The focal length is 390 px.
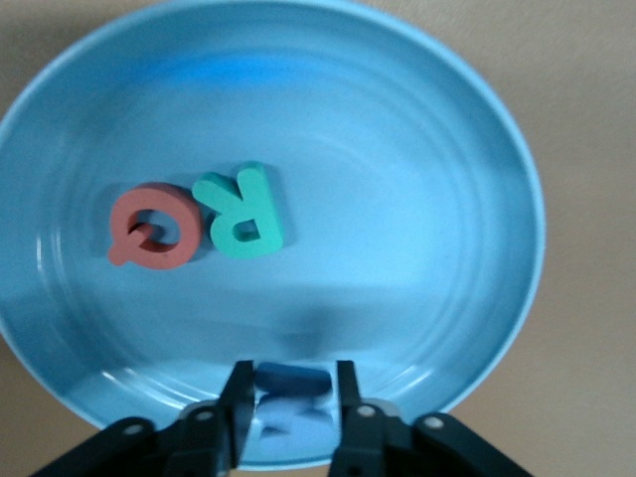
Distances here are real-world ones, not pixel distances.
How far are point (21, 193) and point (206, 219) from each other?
5.7 centimetres

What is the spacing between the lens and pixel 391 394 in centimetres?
18.3

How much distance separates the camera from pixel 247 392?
144mm

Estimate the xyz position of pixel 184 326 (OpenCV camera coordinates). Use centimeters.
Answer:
(-5.8, 3.7, 16.5)

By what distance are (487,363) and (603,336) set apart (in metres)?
0.080

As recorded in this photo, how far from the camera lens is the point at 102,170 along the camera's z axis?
13.1cm

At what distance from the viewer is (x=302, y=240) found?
0.497ft

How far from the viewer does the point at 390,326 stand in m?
0.172

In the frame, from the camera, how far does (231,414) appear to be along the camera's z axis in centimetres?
12.1

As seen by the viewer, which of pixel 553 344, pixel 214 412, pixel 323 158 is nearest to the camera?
pixel 214 412

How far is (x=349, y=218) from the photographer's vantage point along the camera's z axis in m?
0.149

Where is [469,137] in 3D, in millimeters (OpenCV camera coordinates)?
(50, -34, 128)

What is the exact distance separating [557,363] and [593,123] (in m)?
0.124

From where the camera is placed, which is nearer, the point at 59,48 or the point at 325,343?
the point at 59,48

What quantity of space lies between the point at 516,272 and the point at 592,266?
0.056 metres

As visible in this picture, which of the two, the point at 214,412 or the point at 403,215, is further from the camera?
the point at 403,215

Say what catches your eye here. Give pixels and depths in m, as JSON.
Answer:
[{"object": "blue plate", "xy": [437, 149], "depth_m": 0.135}, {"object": "blue letter", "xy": [290, 383], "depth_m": 0.152}]

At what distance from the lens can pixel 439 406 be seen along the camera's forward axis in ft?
0.567
